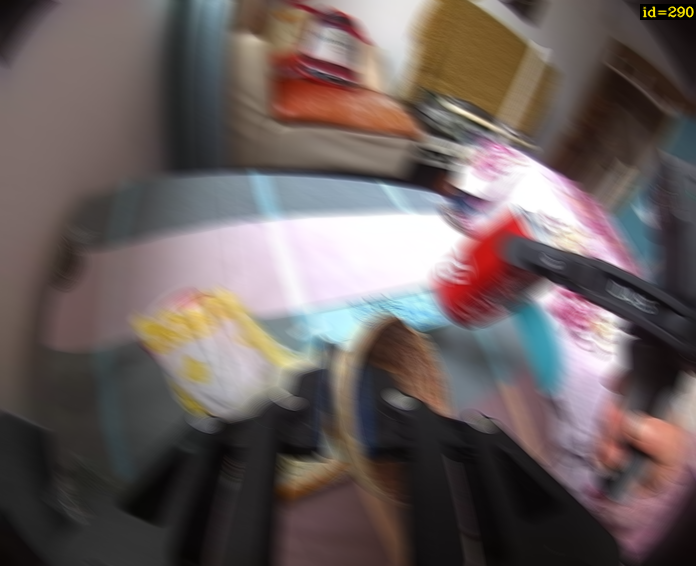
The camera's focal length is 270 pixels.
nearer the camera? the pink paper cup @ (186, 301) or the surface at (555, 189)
pink paper cup @ (186, 301)
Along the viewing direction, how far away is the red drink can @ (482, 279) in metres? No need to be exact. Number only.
0.16
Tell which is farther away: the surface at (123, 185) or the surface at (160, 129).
surface at (160, 129)
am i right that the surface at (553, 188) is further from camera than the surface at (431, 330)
yes
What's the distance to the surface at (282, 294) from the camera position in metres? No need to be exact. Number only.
0.27
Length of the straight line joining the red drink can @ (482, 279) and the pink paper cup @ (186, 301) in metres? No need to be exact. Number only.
0.20
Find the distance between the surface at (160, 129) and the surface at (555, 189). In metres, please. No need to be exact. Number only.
1.29
